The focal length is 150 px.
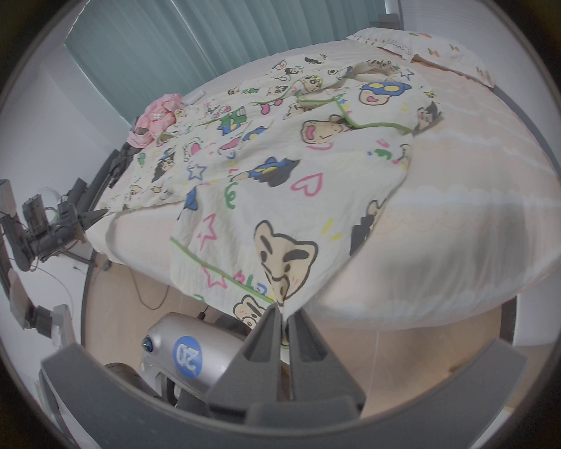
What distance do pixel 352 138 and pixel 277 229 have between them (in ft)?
0.302

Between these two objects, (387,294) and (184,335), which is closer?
(387,294)

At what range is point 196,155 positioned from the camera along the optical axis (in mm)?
193

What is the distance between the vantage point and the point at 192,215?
109 millimetres

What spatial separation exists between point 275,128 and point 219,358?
0.387 m

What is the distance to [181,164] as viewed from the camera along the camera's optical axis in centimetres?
19.6

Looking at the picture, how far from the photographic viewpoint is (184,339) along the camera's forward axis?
0.254 meters

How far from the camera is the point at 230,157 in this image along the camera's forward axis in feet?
0.474

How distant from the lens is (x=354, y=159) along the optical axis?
0.312 ft

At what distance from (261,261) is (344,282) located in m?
0.050

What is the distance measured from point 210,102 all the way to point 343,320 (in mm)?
500

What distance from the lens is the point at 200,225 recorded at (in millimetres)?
108

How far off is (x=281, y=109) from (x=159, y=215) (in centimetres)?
20.9

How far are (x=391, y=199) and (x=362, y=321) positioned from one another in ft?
0.264

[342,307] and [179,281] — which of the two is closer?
[342,307]

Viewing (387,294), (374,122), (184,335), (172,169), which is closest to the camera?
(387,294)

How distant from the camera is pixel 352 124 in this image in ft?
0.349

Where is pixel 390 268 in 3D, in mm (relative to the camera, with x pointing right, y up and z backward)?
(64, -25, -74)

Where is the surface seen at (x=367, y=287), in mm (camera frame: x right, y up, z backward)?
(49, -35, -75)

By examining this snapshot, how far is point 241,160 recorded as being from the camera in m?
0.142

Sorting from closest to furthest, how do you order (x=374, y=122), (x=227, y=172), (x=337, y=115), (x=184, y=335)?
(x=374, y=122) < (x=337, y=115) < (x=227, y=172) < (x=184, y=335)

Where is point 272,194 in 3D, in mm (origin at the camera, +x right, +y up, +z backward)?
(-5, 20, -99)

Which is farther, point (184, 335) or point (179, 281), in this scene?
point (184, 335)
